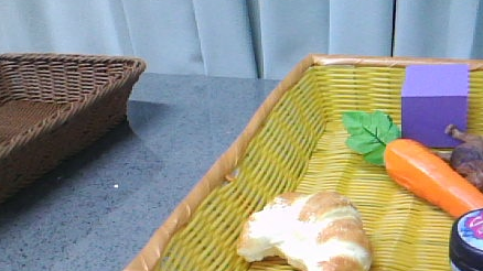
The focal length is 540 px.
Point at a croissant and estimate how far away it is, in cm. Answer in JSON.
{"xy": [311, 229], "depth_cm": 37.1}
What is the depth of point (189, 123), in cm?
67.0
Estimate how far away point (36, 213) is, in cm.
50.1
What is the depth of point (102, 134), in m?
0.63
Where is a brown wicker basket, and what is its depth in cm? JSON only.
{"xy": [46, 105], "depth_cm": 71.2}
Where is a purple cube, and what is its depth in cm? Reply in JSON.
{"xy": [435, 90], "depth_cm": 50.6}
